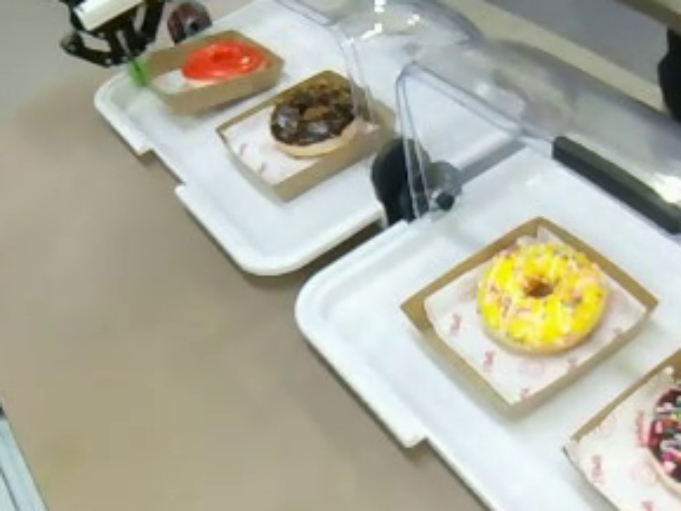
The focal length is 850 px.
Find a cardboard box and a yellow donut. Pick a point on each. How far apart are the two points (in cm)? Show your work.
Cardboard box: pixel (545, 375), depth ≈ 57.9 cm
Yellow donut: pixel (540, 290), depth ≈ 60.5 cm
Gap across the image ≈ 6.2 cm
Depth gap = 60.5 - 57.9 = 2.6 cm
Total distance = √(gap across the image² + depth gap²) = √(6.2² + 2.6²) = 6.7 cm
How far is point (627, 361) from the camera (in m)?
0.567
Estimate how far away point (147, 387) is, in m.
0.694
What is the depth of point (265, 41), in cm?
98.3
